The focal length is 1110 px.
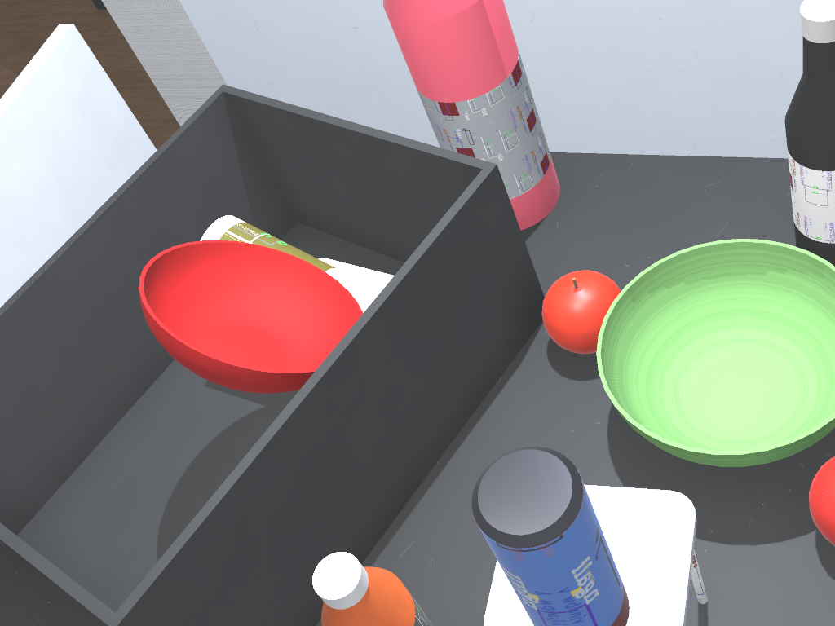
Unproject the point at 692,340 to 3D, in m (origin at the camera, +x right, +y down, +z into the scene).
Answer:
(0.208, 0.021, 0.841)

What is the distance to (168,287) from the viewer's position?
809mm

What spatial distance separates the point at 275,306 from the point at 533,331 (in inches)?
8.34

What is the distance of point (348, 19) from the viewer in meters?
1.167

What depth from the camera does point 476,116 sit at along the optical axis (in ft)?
2.900

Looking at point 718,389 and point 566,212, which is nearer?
point 718,389

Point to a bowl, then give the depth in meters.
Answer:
(725, 352), 0.832 meters

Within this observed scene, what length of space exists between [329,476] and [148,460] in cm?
25.5

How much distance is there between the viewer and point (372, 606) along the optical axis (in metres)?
0.649

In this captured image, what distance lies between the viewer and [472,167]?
2.626ft

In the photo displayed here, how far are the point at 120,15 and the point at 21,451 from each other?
150.0 centimetres

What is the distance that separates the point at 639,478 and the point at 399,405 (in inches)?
7.07

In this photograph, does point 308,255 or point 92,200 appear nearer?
point 308,255

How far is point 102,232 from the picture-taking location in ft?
2.982

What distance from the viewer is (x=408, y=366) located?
2.581ft

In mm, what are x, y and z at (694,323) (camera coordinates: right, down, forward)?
(210, 8, 842)

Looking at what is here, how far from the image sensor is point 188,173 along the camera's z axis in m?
0.958

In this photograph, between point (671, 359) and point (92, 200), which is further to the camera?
point (92, 200)
